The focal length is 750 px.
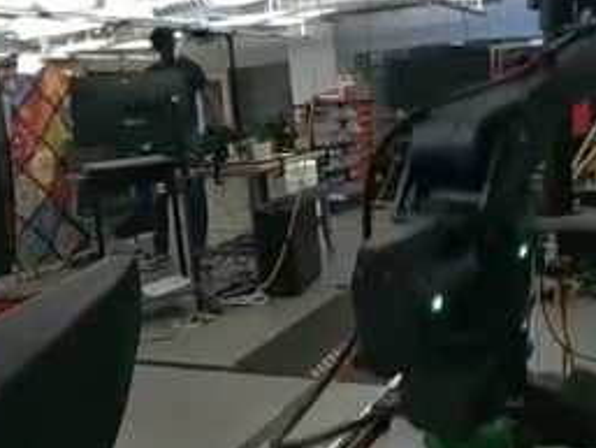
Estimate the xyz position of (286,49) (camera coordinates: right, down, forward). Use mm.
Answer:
(-88, -1339, 5688)

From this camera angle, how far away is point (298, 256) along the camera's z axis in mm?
5091

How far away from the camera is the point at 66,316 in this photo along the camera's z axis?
8.5 centimetres

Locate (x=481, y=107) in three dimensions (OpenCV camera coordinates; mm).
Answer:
(118, -75, 477)

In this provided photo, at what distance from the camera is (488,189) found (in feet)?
1.477

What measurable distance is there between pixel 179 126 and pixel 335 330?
1666mm

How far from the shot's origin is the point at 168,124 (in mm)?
4809

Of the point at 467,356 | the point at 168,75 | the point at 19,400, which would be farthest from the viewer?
the point at 168,75

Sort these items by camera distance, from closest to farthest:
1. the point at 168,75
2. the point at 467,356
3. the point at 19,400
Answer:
the point at 19,400 < the point at 467,356 < the point at 168,75

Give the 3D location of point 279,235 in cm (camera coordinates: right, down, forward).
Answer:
(-12.4, 6.9, 513.5)

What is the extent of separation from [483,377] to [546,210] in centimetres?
102.6

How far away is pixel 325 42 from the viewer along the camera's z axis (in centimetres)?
567.1

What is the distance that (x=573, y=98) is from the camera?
0.507 metres

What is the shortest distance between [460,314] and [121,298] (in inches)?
14.66

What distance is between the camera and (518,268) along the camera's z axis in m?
0.477

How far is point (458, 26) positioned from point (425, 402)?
5.517 m

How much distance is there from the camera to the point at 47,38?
5.803 m

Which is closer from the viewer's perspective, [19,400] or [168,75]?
[19,400]

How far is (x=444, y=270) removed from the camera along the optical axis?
44.2 centimetres

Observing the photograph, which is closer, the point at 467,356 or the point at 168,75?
the point at 467,356

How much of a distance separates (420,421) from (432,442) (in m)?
0.365

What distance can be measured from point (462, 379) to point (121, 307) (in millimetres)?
396

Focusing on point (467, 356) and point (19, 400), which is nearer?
point (19, 400)
